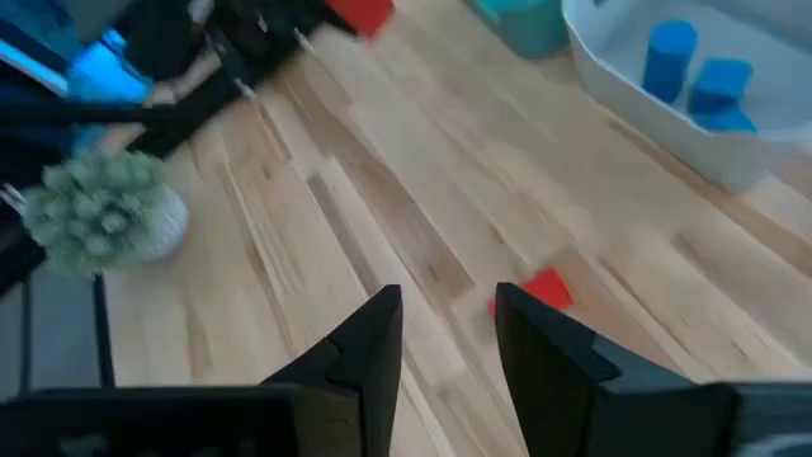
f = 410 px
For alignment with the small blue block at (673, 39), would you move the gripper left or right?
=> right
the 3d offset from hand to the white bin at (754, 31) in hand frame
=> 28.0 cm to the right, then 9.2 cm up, then 29.1 cm forward
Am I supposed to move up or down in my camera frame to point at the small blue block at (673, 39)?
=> up
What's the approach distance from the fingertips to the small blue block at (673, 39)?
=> about 23.7 cm
